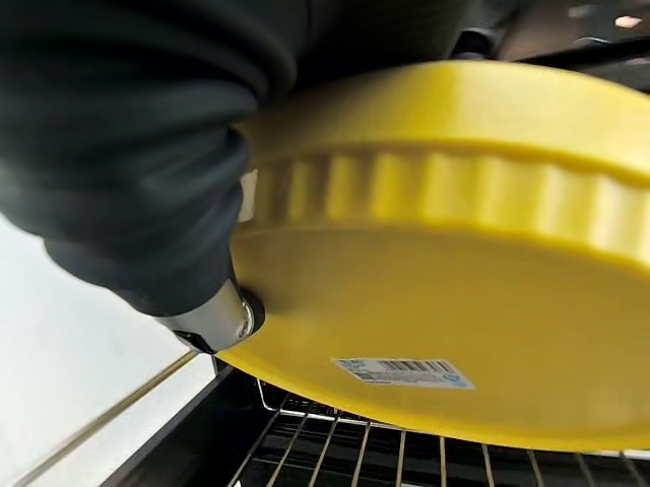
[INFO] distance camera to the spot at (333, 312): 119 millimetres
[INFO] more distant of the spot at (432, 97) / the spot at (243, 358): The spot at (243, 358)
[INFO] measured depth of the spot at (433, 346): 120 millimetres
